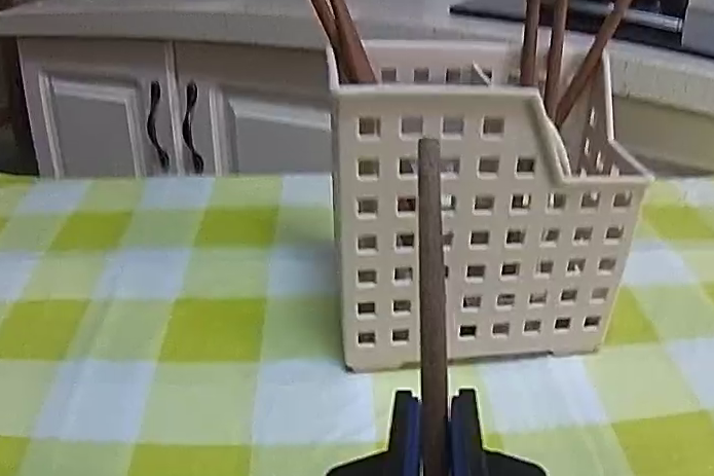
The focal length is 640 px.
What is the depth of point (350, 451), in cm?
27.1
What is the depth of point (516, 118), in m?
0.25
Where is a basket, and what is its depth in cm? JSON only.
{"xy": [491, 239], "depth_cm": 28.4}
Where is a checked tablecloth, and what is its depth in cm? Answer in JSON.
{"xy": [49, 362], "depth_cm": 29.7}
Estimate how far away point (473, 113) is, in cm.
25.0
